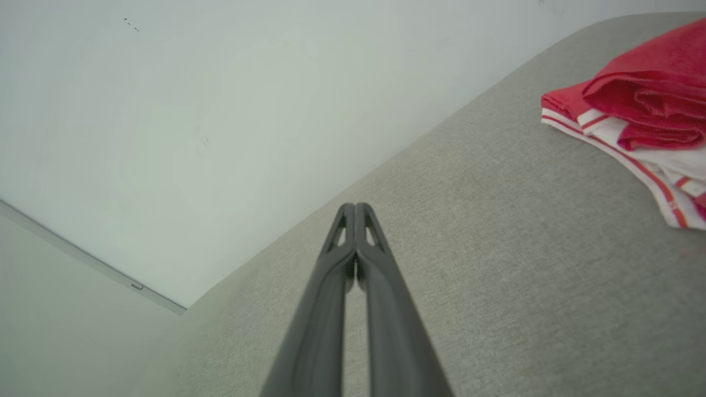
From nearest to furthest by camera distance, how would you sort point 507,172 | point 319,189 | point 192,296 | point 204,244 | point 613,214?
point 613,214
point 507,172
point 319,189
point 204,244
point 192,296

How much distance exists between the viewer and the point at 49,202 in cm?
77.9

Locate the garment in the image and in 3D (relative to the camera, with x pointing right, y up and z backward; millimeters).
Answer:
[639, 111], at (196, 56, -172)

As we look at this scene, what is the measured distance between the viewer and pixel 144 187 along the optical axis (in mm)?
739

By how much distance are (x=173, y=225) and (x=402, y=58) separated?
786 millimetres

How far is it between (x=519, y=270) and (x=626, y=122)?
0.14 meters

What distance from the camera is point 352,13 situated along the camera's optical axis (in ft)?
1.69

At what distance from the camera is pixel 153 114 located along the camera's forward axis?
63.2 centimetres

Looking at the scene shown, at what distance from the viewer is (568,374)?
0.443 ft

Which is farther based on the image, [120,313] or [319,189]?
[120,313]

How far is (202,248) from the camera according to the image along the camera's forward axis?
2.778 ft

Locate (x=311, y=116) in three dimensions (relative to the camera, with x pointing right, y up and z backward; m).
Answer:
(-0.091, 0.178, -0.619)

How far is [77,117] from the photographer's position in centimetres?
64.2

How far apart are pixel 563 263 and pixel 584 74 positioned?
237mm

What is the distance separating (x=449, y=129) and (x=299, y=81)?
0.35 m

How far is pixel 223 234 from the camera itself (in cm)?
81.4

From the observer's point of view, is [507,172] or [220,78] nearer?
[507,172]

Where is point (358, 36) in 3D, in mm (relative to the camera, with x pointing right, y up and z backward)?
(16, 314, -533)
